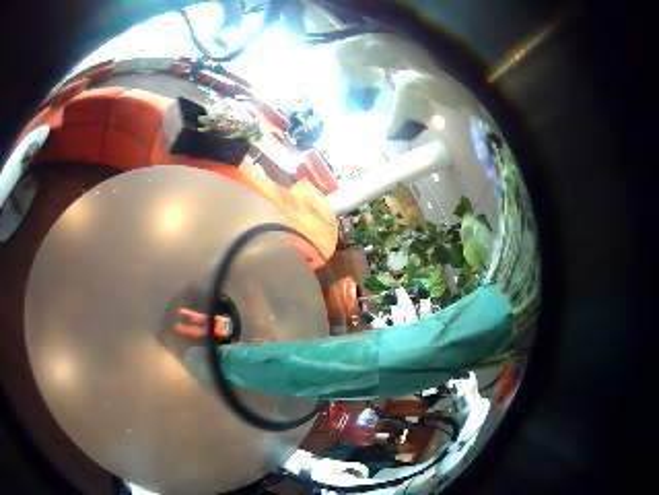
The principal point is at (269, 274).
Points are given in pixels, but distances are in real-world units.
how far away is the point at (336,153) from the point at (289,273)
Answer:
Approx. 504.7 cm.
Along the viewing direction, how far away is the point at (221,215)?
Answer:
Approx. 38.7 cm.
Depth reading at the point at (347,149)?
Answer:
Approx. 316.8 cm.
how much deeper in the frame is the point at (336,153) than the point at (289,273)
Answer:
Approx. 323.2 cm.
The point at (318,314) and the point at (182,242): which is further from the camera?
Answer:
The point at (182,242).
